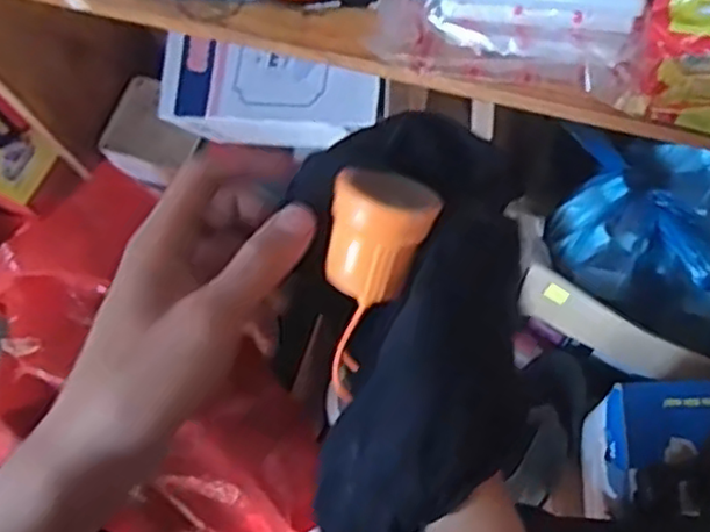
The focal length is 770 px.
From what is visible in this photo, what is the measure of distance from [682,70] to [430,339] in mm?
255

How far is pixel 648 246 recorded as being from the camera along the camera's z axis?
72.1 cm

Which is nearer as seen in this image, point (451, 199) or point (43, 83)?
point (451, 199)

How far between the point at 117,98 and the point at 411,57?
0.554m

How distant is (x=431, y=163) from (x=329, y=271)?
65 millimetres

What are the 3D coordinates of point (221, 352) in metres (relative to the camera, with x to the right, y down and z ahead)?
(-0.056, 0.038, 0.342)

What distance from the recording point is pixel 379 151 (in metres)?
0.340

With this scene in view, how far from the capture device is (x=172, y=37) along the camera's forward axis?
77.5cm

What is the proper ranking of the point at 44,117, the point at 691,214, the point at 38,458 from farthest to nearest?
1. the point at 44,117
2. the point at 691,214
3. the point at 38,458

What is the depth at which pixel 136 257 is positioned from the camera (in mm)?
346

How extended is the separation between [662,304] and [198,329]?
0.529 meters

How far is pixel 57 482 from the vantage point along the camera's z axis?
1.057ft

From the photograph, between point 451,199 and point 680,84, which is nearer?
point 451,199

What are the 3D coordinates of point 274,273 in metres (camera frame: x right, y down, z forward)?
(-0.033, 0.004, 0.339)

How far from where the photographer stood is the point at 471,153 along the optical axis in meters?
0.332

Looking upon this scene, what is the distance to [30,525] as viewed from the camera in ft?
1.068

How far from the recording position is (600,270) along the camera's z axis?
721mm

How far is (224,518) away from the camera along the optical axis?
35.37 inches

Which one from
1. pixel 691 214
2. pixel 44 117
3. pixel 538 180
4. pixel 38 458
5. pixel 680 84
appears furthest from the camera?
pixel 44 117

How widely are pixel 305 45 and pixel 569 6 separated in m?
0.200

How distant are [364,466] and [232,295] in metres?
0.096

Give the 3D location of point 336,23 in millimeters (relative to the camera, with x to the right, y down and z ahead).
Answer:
(-11, -179, 587)

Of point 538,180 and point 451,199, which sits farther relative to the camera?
point 538,180
